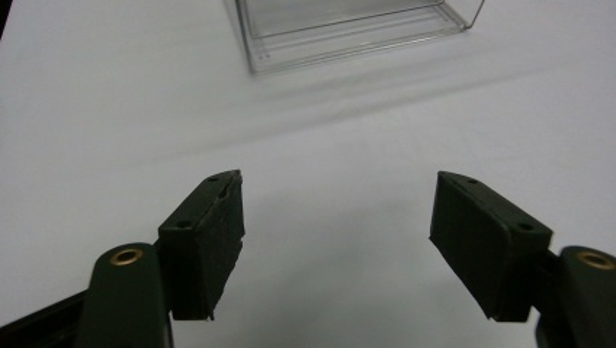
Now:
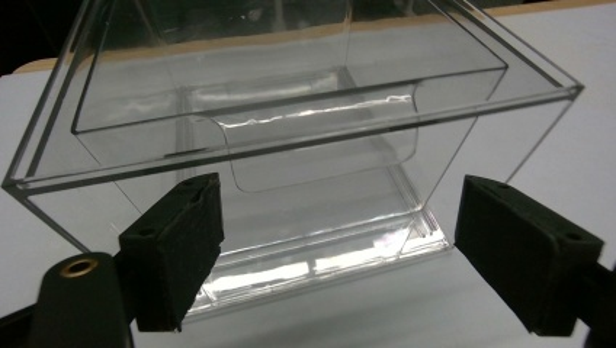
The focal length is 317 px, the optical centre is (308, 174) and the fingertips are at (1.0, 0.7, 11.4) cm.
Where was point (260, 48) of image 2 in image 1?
out of view
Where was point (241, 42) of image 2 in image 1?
out of view
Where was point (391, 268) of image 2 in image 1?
[420, 43]
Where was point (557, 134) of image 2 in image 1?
out of view
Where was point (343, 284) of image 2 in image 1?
[382, 53]
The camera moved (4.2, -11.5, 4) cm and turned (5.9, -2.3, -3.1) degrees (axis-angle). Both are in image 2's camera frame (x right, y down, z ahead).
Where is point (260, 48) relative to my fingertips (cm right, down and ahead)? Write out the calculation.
Match in image 1: out of view, so can't triangulate
Depth: about 26.5 cm
Right of the camera = (x - centre x) * depth / focal length = (260 - 308) * 26.5 / 317 = -4.0 cm
Down from the camera = (y - centre y) * depth / focal length = (48 - 174) * 26.5 / 317 = -10.5 cm
From the fingertips = (right, down, depth) - fingertips = (-4.0, -10.5, 26.5) - (1.0, 0.7, 11.4) = (-5.0, -11.2, 15.1) cm
Between the fingers? no
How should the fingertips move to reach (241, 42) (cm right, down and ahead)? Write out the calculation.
Match in image 1: out of view, so can't triangulate
Depth: about 25.9 cm
Right of the camera = (x - centre x) * depth / focal length = (241 - 308) * 25.9 / 317 = -5.5 cm
Down from the camera = (y - centre y) * depth / focal length = (42 - 174) * 25.9 / 317 = -10.8 cm
From the fingertips = (right, down, depth) - fingertips = (-5.5, -10.8, 25.9) - (1.0, 0.7, 11.4) = (-6.5, -11.5, 14.5) cm
Between the fingers? no
